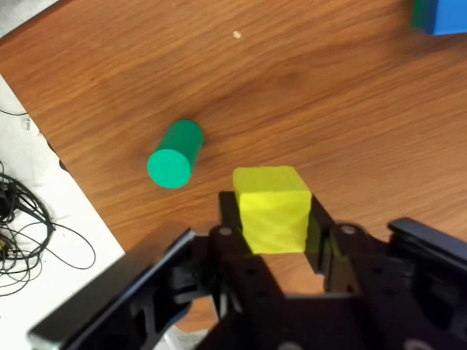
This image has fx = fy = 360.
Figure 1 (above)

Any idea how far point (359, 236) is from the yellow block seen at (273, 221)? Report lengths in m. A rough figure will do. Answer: 0.04 meters
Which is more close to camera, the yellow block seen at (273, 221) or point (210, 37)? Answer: the yellow block seen at (273, 221)
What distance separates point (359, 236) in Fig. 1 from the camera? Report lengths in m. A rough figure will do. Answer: 0.13 meters
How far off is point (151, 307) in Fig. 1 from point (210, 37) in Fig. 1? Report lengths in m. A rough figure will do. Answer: 0.20 meters
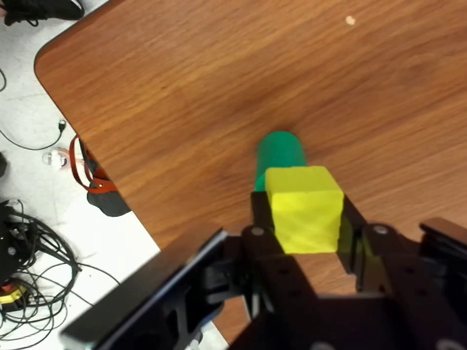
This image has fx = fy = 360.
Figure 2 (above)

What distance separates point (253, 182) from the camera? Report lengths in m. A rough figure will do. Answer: 0.24 meters
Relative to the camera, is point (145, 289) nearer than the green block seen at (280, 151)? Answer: yes
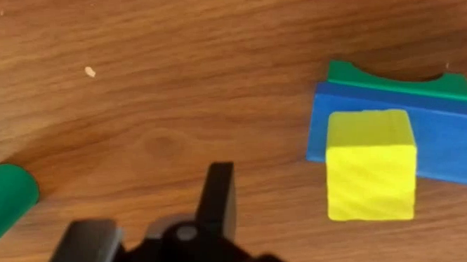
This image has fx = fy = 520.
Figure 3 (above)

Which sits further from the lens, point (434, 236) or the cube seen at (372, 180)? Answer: point (434, 236)
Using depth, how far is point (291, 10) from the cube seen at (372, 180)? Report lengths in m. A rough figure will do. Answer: 0.09 meters
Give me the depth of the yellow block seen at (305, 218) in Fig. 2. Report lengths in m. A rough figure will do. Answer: 0.15 meters
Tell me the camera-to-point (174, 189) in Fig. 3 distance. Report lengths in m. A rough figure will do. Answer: 0.27 meters
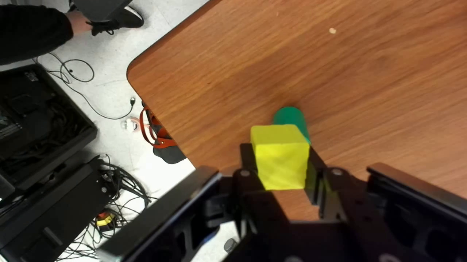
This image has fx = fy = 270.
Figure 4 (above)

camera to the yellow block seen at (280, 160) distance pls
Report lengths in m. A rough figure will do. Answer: 0.15 meters
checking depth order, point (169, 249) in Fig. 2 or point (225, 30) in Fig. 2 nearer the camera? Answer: point (169, 249) in Fig. 2
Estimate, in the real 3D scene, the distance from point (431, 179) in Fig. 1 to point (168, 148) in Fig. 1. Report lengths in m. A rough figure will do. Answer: 0.20 meters
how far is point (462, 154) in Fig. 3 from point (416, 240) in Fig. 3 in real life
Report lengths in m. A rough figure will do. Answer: 0.08 meters
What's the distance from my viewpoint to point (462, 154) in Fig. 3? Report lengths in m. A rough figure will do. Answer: 0.18 meters
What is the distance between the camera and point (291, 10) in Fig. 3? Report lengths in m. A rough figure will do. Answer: 0.22 meters
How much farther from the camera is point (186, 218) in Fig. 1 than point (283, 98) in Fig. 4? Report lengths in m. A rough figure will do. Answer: 0.07 meters
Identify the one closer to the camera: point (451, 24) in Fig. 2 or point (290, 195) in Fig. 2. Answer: point (290, 195) in Fig. 2
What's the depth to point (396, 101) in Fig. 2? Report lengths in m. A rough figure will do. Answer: 0.21 meters
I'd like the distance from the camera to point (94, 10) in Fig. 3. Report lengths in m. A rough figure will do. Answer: 0.24 meters
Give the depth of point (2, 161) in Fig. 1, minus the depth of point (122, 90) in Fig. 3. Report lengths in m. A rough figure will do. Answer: 0.94 meters
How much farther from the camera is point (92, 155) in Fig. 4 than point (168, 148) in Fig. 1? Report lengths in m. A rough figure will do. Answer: 1.05 meters
